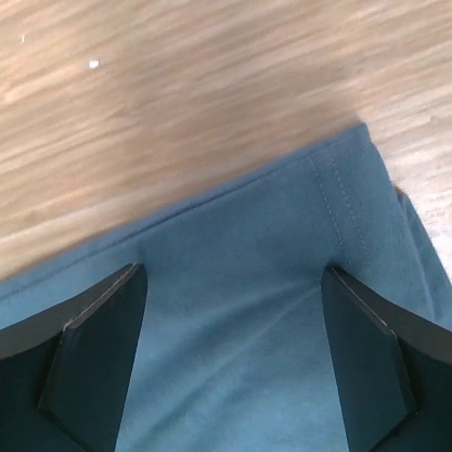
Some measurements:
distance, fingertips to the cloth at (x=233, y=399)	5.8 centimeters
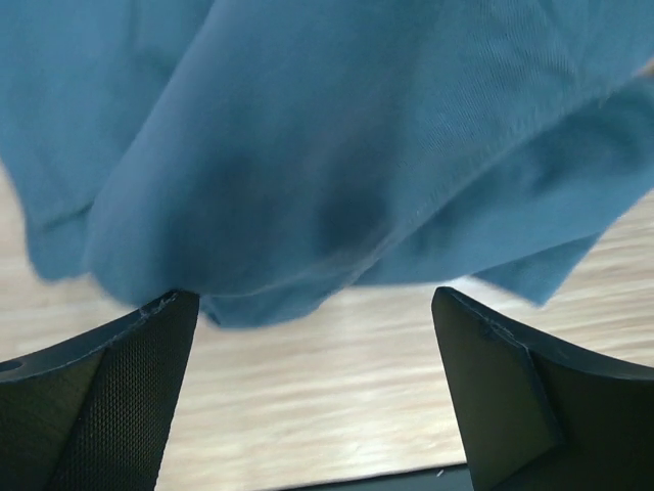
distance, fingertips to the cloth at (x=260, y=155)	5.6 centimeters
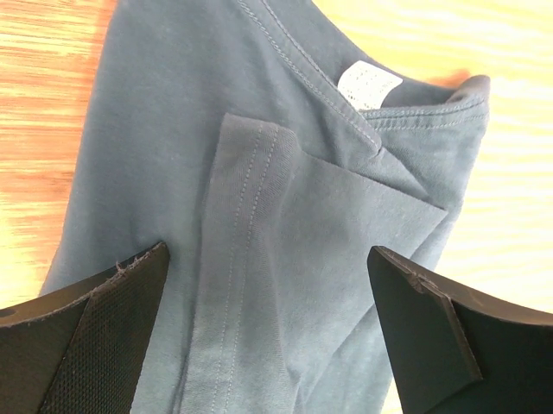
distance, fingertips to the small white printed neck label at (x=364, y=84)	9.1 centimeters
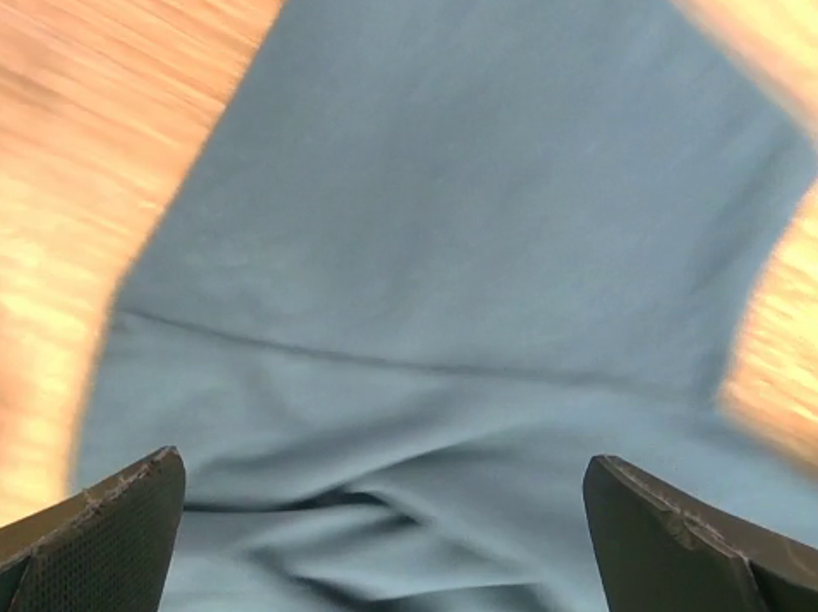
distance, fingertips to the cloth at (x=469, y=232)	12.1 centimeters
